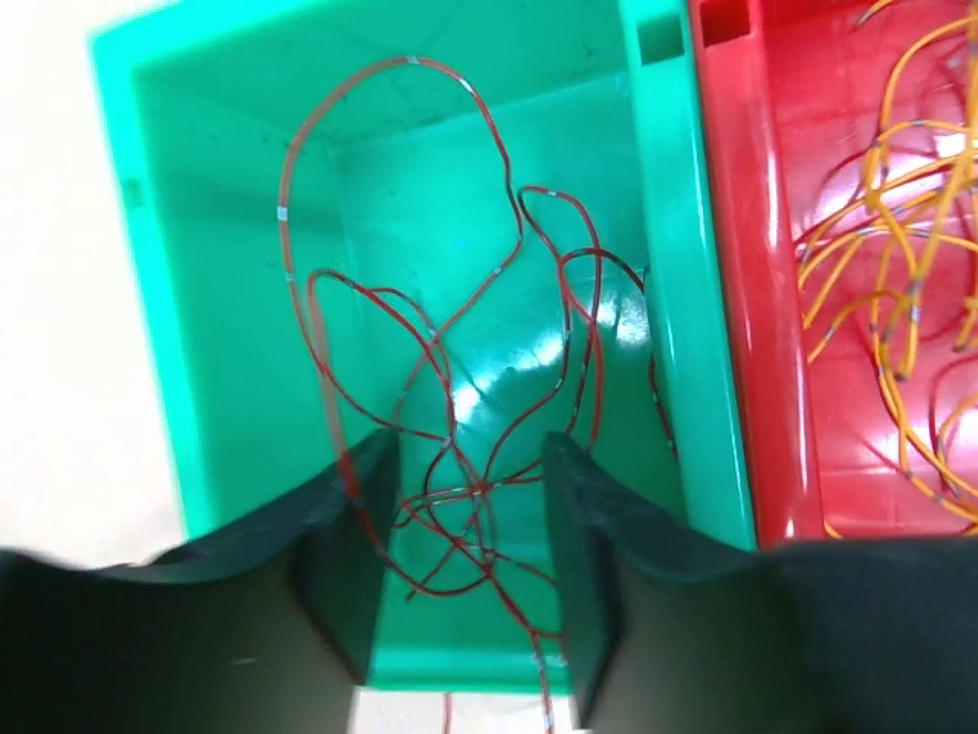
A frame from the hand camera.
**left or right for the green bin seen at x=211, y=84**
Left, that's it.

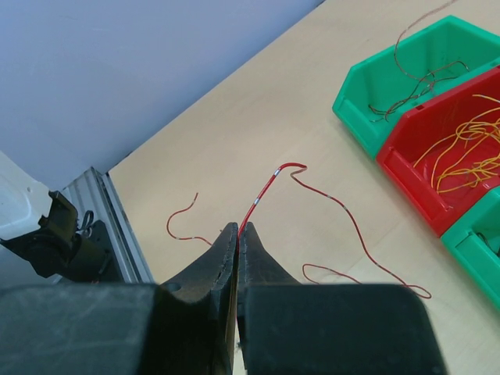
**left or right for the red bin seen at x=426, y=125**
Right, that's it.

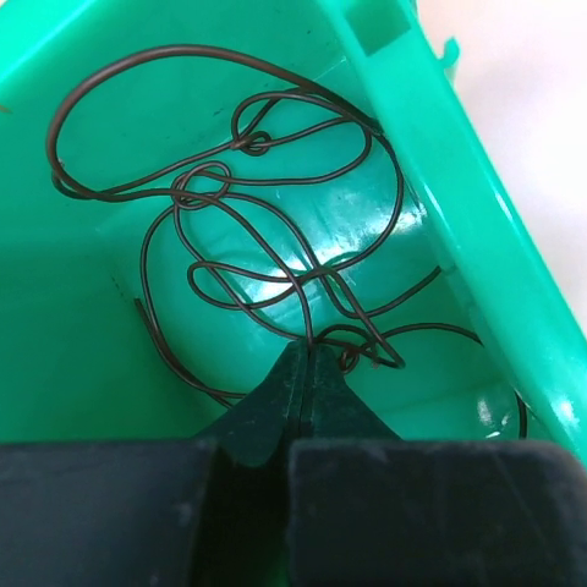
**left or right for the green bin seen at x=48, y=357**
Left, that's it.

